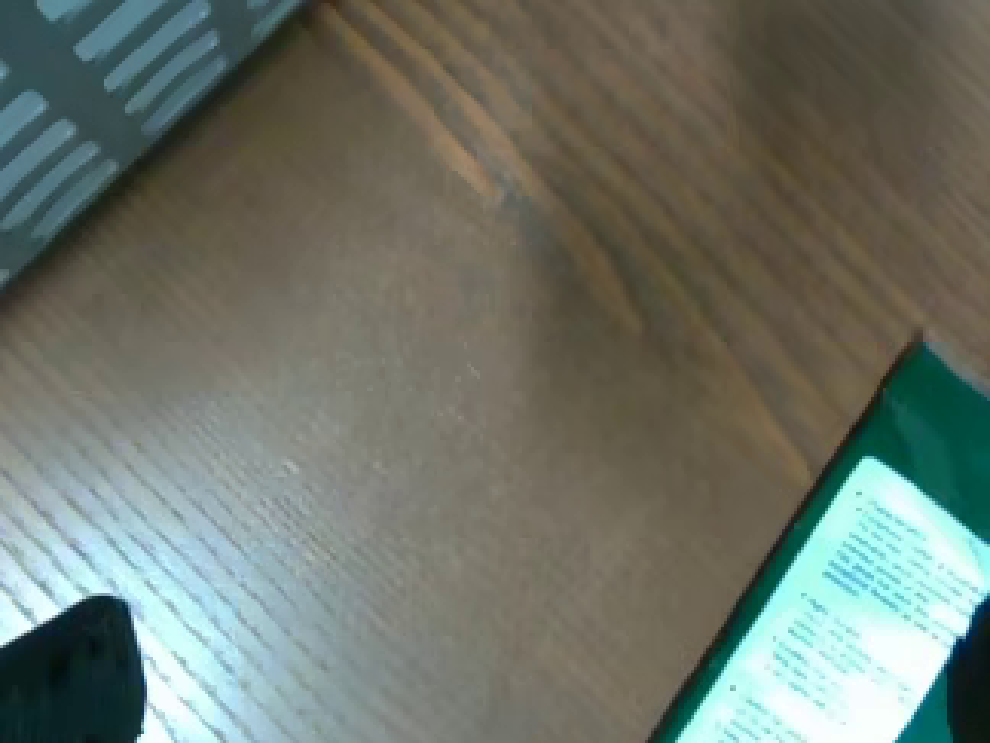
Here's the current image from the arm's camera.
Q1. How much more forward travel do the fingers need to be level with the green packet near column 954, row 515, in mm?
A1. To be level with the green packet near column 954, row 515, the gripper must still advance 172 mm.

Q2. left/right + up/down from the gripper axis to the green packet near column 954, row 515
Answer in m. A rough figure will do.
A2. Aligning the claw with the green packet near column 954, row 515 in the gripper frame takes 0.13 m to the right and 0.12 m down.

